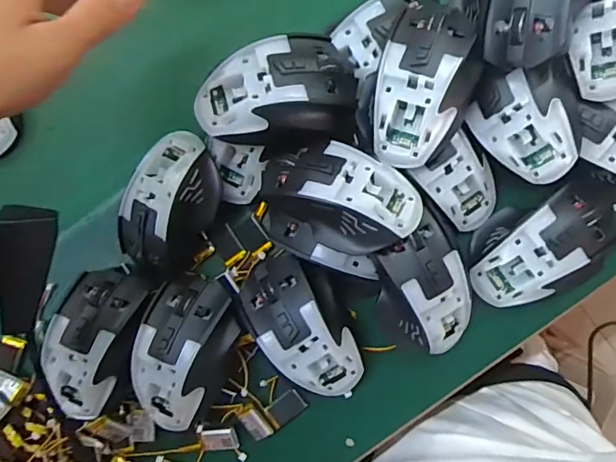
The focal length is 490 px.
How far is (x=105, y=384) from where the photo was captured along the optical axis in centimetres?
38.4

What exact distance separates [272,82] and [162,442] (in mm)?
307

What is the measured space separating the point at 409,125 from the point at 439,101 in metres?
0.033

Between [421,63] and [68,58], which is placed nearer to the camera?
[68,58]

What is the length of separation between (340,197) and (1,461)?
347 mm

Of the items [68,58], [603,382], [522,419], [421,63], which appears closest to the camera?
[68,58]

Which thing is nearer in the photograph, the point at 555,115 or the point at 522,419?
the point at 555,115

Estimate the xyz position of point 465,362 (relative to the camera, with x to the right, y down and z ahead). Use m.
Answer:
(0.126, 0.105, 0.383)

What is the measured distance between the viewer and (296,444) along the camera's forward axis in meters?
0.404

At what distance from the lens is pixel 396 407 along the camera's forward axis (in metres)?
0.393

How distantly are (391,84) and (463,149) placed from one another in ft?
0.248

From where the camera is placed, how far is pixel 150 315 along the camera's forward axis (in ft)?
1.249

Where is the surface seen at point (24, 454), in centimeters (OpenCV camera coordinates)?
(-23.2, 18.3, 41.7)

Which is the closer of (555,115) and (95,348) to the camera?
(555,115)

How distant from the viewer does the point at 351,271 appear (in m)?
0.366

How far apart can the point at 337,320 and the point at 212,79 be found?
0.198m

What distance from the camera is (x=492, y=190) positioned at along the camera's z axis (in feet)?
1.234

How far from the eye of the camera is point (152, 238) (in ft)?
1.260

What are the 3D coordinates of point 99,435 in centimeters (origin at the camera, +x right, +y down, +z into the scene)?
(-16.9, 16.7, 41.0)

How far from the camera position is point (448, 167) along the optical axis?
1.173 ft

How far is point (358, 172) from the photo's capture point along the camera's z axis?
1.090 ft

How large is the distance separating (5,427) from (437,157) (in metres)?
0.408

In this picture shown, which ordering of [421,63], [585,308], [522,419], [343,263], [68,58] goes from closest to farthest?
1. [68,58]
2. [421,63]
3. [343,263]
4. [522,419]
5. [585,308]
